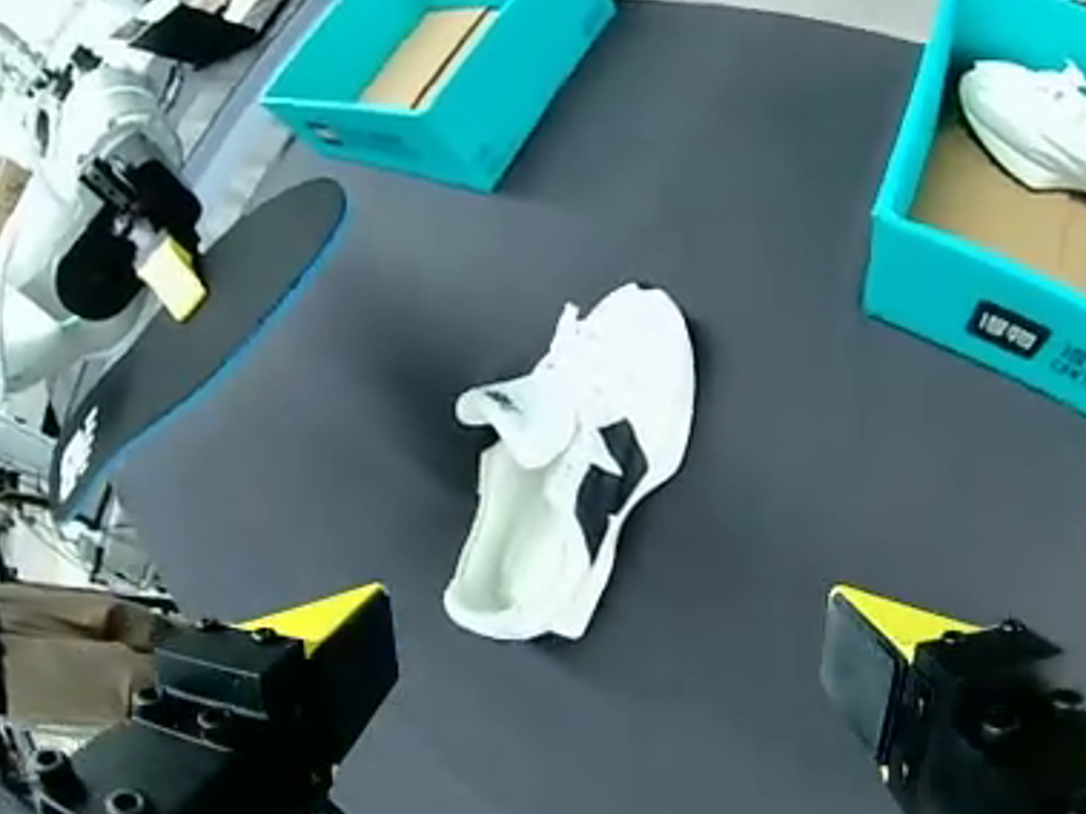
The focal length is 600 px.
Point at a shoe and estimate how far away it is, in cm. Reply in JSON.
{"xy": [597, 425], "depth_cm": 40.9}
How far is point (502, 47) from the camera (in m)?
0.534
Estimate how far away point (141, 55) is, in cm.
141.7
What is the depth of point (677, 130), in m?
0.564
